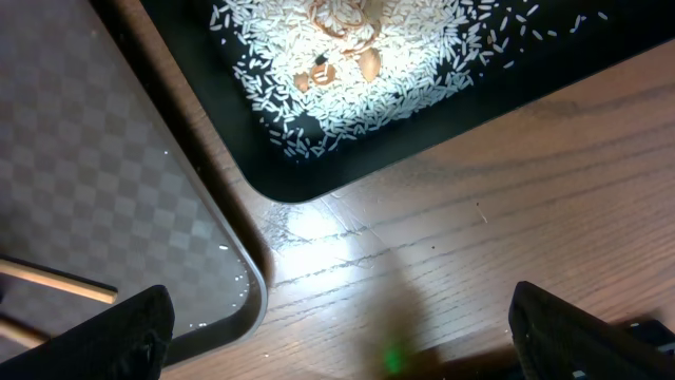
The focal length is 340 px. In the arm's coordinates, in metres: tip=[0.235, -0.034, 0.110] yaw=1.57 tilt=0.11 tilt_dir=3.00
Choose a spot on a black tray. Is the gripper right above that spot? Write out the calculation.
Black tray: pixel (348, 181)
Going straight down, the gripper lands at: (332, 182)
Offset right in the image ≈ 0.008 m
Offset up in the image ≈ 0.013 m
Image right, in the arm's axes = (cos(yaw), sin(yaw)) = (cos(1.57), sin(1.57)) = (0.001, 1.000)
Image up, in the arm's axes = (-sin(yaw), cos(yaw)) = (-1.000, 0.001)
Move = offset right × image right + offset up × image up = 0.008 × (0.001, 1.000) + 0.013 × (-1.000, 0.001) = (-0.013, 0.008) m
Target = tip + move = (0.235, -0.034) + (-0.013, 0.008) = (0.222, -0.026) m
Distance to move = √((-0.013)² + 0.008²) = 0.015 m
Lined up (within 0.02 m)? 0.015 < 0.02, so yes
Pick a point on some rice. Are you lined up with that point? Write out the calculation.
Rice: pixel (355, 74)
Going straight down, the gripper lands at: (332, 182)
Offset right in the image ≈ 0.013 m
Offset up in the image ≈ 0.064 m
Image right, in the arm's axes = (cos(yaw), sin(yaw)) = (cos(1.57), sin(1.57)) = (0.001, 1.000)
Image up, in the arm's axes = (-sin(yaw), cos(yaw)) = (-1.000, 0.001)
Move = offset right × image right + offset up × image up = 0.013 × (0.001, 1.000) + 0.064 × (-1.000, 0.001) = (-0.064, 0.013) m
Target = tip + move = (0.235, -0.034) + (-0.064, 0.013) = (0.171, -0.021) m
Distance to move = √((-0.064)² + 0.013²) = 0.065 m
Lined up (within 0.02 m)? 0.065 ≥ 0.02, so no
